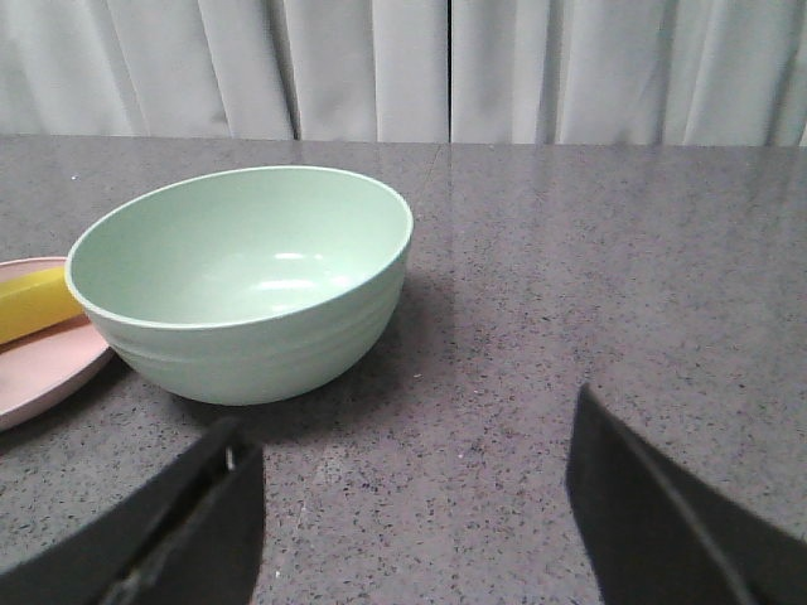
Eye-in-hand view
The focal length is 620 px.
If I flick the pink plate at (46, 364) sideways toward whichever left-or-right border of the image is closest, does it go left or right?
left
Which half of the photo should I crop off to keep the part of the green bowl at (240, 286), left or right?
right
